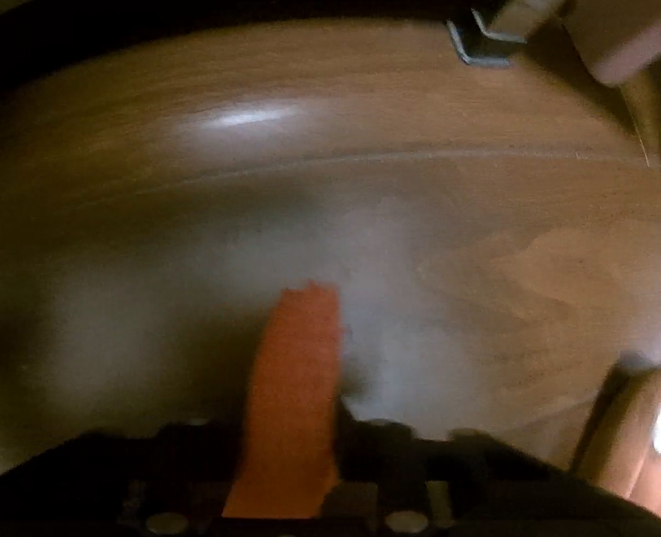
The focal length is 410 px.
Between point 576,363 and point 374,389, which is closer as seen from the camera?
point 374,389

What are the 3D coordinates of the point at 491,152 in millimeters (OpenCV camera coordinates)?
(84, -61, 194)

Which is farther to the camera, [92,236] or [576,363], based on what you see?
[576,363]

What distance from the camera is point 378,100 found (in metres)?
0.187

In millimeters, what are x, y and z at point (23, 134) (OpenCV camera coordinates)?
(-152, -74, 155)

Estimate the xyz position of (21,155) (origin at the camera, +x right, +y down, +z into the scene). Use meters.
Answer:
(-0.151, -0.062, 0.154)

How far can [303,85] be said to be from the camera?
18.1 centimetres

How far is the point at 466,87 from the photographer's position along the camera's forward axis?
0.197 m

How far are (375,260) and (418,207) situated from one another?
3.3 cm

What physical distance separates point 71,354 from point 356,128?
166mm

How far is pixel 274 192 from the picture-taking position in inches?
6.83

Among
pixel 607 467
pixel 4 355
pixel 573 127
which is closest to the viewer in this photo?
pixel 4 355

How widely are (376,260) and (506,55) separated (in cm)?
15.3

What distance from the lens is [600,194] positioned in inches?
8.13

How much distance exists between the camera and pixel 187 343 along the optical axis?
16.0 centimetres

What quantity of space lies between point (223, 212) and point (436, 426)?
0.444 feet

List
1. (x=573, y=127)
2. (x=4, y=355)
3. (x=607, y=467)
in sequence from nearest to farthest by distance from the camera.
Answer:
(x=4, y=355), (x=607, y=467), (x=573, y=127)

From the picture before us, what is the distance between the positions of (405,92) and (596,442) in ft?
0.716

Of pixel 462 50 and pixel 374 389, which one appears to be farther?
pixel 462 50

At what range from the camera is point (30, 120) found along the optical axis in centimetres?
15.6

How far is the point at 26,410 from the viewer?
0.142m

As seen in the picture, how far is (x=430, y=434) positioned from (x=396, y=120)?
0.149m

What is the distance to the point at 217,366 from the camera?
161 millimetres
